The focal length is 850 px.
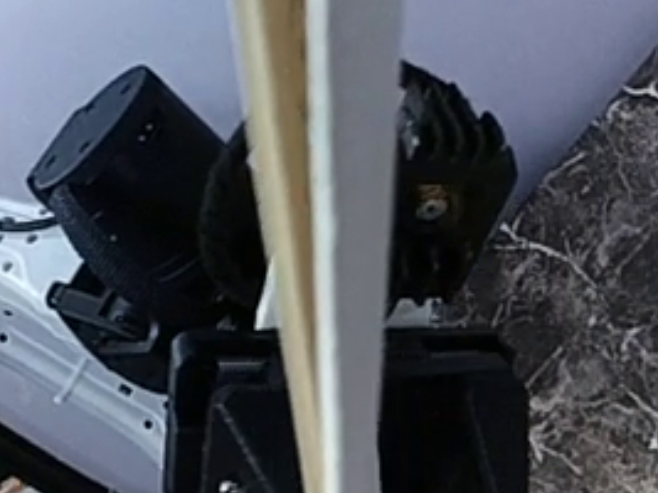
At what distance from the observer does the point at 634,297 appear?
21.10 inches

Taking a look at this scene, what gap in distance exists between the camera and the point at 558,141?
2.479ft

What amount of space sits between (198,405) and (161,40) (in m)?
0.507

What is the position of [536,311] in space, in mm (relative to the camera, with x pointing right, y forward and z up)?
(153, 614, -50)

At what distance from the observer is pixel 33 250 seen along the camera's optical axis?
15.15 inches

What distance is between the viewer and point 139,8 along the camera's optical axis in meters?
0.658

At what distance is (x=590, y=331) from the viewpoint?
1.818 feet

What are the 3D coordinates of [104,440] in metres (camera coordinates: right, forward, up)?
(-0.222, 0.809, -0.195)

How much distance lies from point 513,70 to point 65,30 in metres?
0.389

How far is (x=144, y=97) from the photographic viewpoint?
10.56 inches

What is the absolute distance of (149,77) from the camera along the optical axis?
0.271 m

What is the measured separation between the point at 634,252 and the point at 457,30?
25.7 cm

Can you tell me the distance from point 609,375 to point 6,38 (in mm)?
529

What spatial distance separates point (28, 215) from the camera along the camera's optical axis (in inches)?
15.72

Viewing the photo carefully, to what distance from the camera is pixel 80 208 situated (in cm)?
26.9

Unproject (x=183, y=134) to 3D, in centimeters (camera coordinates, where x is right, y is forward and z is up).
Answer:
(-4.8, 27.6, 3.7)
